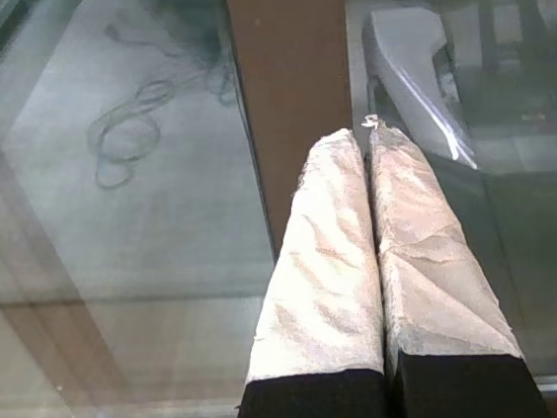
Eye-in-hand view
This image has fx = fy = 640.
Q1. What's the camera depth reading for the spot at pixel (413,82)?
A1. 55.1 centimetres

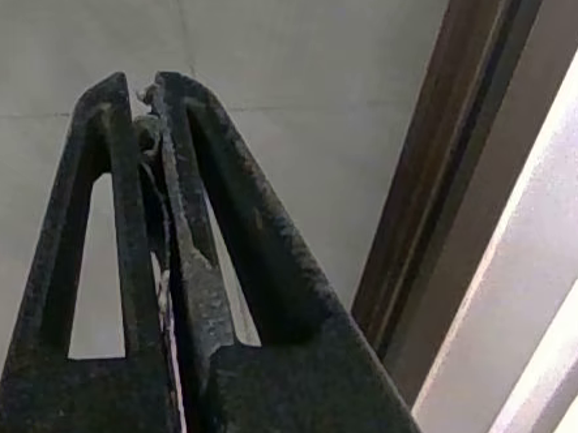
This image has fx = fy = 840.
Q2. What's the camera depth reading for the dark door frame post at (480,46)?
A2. 59.0 centimetres

